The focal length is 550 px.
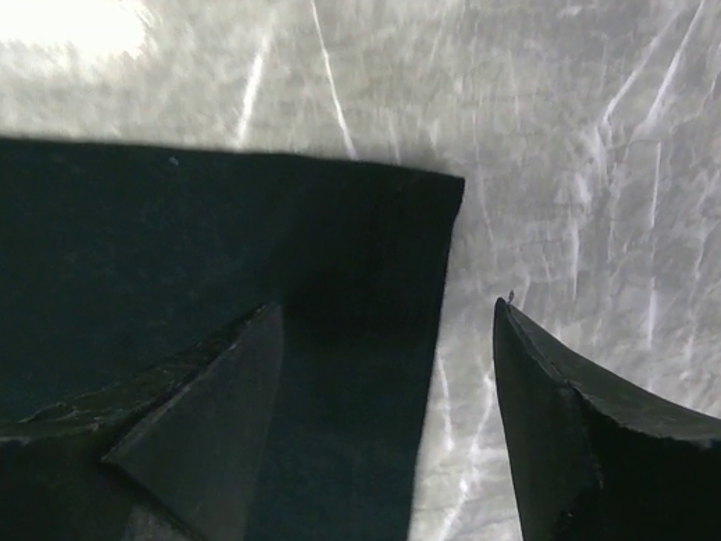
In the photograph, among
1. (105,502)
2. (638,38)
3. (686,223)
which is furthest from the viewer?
(686,223)

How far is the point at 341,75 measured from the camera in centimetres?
13.7

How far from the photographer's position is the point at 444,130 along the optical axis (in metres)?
0.144

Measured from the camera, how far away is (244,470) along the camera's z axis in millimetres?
118

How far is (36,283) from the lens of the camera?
0.153 m

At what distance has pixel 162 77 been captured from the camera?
5.27 inches

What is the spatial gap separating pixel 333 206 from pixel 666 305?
0.115 m

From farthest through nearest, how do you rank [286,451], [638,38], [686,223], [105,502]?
[286,451] > [686,223] > [638,38] > [105,502]

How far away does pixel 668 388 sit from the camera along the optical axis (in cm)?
18.9

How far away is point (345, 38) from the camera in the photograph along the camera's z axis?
13.3 cm

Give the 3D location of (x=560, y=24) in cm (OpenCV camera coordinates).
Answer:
(5.2, -6.4, 13.5)

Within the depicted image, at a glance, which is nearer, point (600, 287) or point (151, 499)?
point (151, 499)

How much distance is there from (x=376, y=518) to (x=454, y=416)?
50 millimetres

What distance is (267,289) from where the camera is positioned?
0.524ft

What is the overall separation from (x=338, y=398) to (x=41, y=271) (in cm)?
9.1

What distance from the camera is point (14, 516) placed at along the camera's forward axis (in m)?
0.057

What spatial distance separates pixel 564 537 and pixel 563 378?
0.024 m

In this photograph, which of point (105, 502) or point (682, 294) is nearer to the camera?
point (105, 502)

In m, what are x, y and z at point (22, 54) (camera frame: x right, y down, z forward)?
(-0.078, -0.050, 0.130)

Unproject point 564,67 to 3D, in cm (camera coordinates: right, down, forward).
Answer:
(5.4, -5.4, 14.0)

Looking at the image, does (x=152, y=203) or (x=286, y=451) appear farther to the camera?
(x=286, y=451)

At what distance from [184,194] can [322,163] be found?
0.037 m

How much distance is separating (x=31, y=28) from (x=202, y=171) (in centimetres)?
4.8
